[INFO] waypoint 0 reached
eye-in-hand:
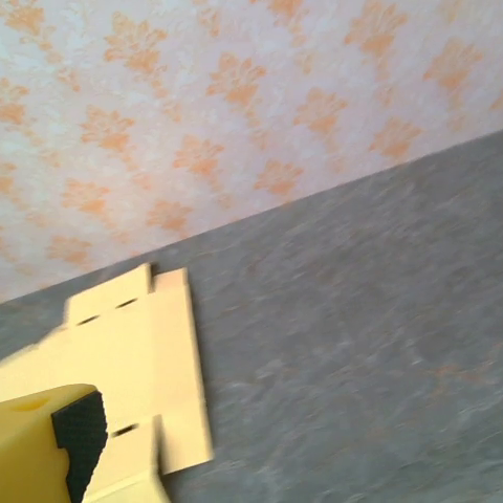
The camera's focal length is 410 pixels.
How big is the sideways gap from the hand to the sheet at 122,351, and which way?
18 cm left

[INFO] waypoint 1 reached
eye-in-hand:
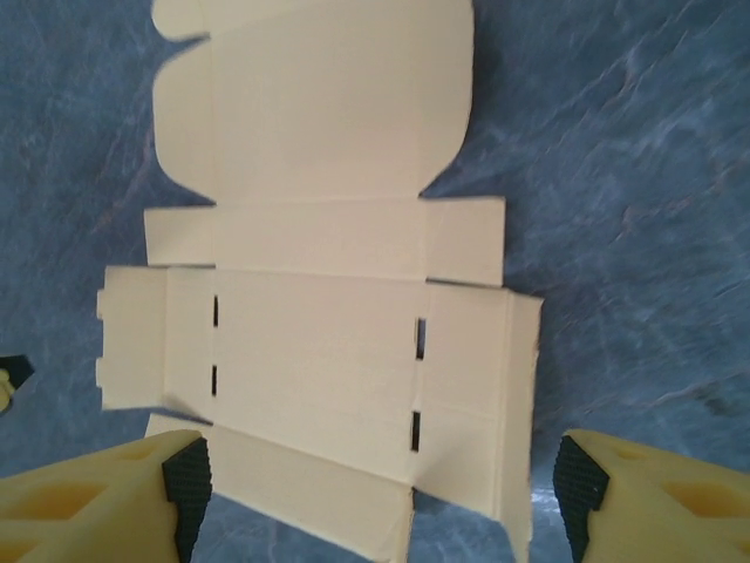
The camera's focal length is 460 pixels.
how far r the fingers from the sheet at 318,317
16 cm

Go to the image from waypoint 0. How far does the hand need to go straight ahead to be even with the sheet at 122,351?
24 cm

